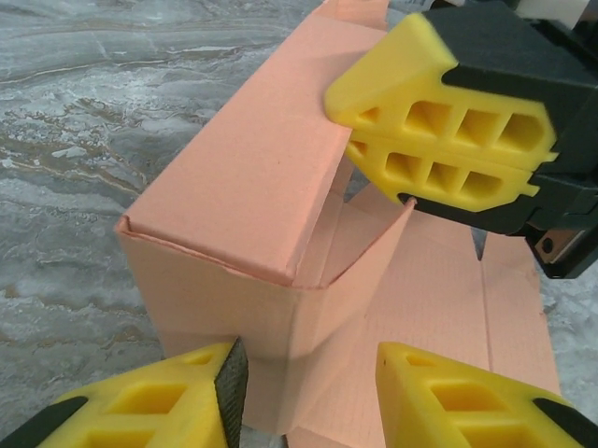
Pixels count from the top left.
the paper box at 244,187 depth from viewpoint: 9 centimetres
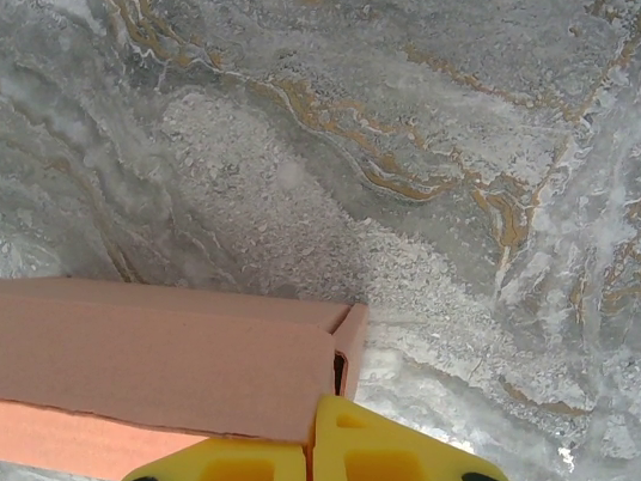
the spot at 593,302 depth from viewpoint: 19 centimetres
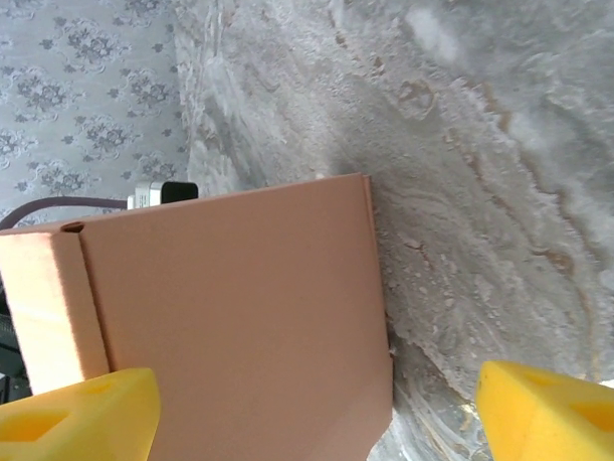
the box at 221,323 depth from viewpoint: 12 centimetres
